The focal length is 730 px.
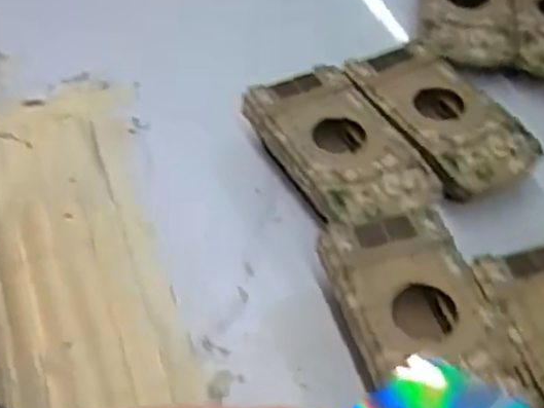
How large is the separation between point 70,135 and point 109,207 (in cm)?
5.5

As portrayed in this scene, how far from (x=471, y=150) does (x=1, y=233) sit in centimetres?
20.4

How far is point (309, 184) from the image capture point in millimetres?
308

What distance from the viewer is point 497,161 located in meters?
0.318

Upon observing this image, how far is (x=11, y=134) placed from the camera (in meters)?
0.356

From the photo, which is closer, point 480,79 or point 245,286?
point 245,286

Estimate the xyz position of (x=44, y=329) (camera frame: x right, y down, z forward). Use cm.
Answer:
(-8.5, 4.7, 27.5)

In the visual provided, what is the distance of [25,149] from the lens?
349 mm

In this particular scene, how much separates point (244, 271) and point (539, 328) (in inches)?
4.59

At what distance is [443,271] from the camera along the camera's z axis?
0.883ft

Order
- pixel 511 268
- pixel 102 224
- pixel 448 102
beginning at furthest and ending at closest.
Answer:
pixel 448 102, pixel 102 224, pixel 511 268

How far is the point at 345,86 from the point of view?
0.348 m

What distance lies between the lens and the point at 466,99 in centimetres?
33.9

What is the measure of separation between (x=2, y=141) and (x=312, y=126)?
147mm

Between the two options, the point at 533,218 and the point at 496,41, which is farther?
the point at 496,41

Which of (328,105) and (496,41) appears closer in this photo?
(328,105)

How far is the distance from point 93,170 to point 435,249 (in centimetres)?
15.7

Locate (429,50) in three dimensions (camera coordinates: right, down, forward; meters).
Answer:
(0.079, -0.077, 0.369)

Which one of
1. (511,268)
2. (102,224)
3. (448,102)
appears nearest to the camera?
(511,268)

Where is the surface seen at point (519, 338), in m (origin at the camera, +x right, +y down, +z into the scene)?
(0.087, 0.047, 0.250)

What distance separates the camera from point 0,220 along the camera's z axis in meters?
0.314

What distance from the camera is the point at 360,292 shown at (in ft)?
0.860
